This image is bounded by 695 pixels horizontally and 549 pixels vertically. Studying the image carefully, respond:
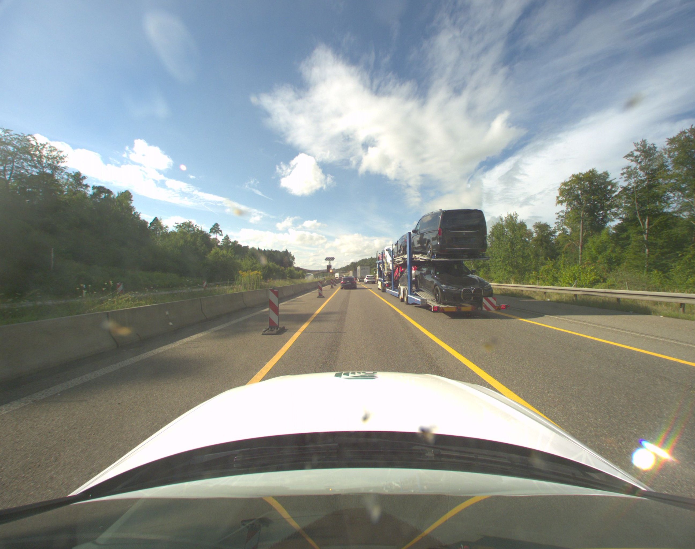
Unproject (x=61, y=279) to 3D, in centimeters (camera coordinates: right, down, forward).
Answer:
(-2825, 65, 2521)

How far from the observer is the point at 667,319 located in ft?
25.2

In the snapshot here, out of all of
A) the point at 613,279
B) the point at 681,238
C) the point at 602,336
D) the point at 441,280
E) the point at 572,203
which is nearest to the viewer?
the point at 602,336

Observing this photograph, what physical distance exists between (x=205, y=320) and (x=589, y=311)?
13.9m

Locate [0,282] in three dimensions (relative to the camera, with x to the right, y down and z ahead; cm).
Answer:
(-2742, 75, 2027)

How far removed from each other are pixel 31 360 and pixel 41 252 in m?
31.0

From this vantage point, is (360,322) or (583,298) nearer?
(360,322)

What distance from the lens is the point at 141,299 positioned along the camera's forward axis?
26.1 ft

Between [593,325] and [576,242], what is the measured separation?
7384 cm

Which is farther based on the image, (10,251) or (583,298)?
(10,251)

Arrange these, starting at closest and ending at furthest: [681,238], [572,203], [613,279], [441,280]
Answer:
[441,280] < [613,279] < [681,238] < [572,203]

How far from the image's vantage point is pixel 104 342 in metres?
5.58

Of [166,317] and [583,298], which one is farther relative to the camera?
[583,298]

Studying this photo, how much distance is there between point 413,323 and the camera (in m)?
7.96

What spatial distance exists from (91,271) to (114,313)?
36843 millimetres

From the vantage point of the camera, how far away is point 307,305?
13.5 meters

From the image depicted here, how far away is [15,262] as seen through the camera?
69.6 ft

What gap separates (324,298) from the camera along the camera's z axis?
1787 cm

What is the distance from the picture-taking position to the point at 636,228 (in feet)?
164

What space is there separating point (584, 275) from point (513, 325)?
20.9 m

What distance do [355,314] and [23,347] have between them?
27.0 ft

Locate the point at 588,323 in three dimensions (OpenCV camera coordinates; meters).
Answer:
(6.73, 1.41, 7.40)

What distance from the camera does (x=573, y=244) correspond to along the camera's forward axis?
63.1m
